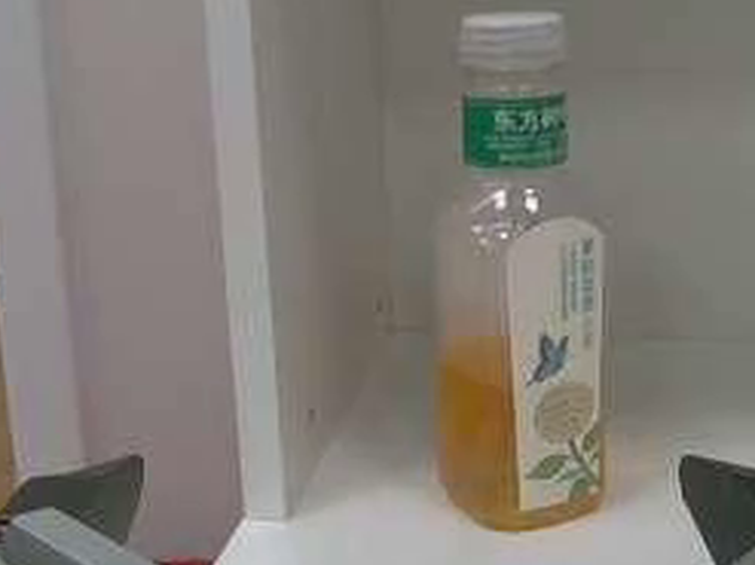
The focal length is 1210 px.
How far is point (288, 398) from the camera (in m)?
0.499
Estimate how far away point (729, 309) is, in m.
0.675
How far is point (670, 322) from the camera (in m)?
0.683
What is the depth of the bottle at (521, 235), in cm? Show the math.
Physical size ≈ 20.2 cm
Edge pixels: (521, 13), (521, 529)
Size in pixels = 529 - 13 = 516 px
Depth = focal length · physical size / size in pixels = 1210 · 20.2 / 516 = 47.4 cm
